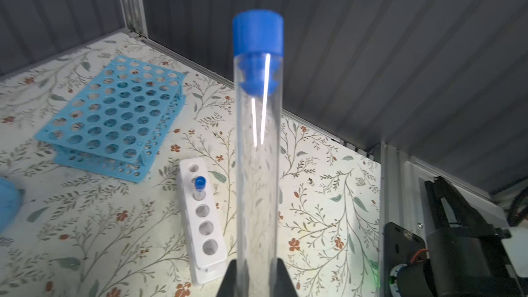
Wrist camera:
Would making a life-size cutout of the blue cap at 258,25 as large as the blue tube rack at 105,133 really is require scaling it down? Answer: No
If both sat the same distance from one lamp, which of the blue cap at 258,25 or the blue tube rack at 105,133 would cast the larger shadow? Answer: The blue tube rack
